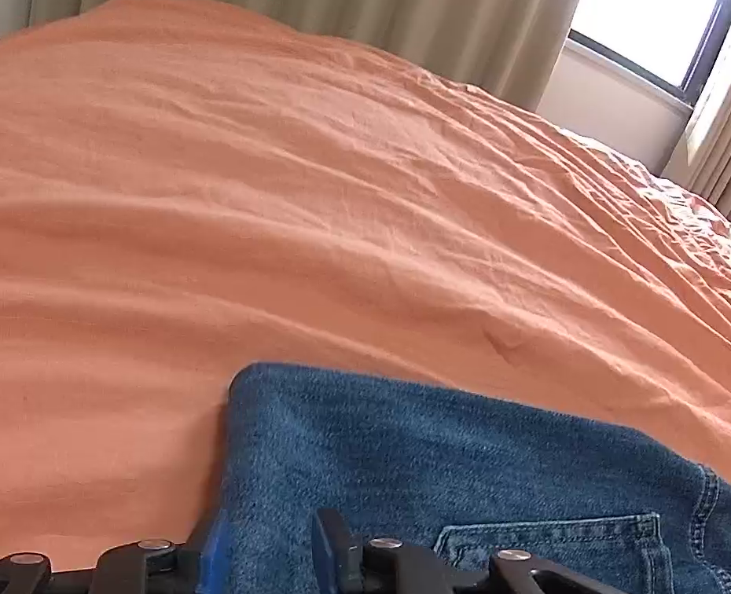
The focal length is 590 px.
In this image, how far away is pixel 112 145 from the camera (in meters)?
0.38

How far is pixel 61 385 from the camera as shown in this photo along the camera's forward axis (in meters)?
0.21

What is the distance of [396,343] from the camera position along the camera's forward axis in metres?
0.32

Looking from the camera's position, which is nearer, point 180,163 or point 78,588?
point 78,588

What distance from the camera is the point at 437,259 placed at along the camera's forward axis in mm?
411

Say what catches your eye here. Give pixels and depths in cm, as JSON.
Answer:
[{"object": "orange bed sheet", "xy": [117, 248], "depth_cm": 28.6}]

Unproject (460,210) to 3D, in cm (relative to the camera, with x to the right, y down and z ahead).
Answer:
(8.2, -7.5, 50.5)

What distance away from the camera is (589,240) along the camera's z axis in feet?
1.96

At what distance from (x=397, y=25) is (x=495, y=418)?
146.5cm

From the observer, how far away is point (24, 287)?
0.795 ft

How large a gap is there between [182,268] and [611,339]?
1.051ft

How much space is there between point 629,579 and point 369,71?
77.5 cm

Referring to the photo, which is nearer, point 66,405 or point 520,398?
point 66,405

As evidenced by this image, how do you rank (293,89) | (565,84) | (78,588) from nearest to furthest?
(78,588) → (293,89) → (565,84)

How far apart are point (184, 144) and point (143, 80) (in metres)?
0.15

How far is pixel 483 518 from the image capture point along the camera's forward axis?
0.676 ft

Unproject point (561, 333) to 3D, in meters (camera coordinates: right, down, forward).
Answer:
(0.132, 0.021, 0.385)

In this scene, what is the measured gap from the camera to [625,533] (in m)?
0.22
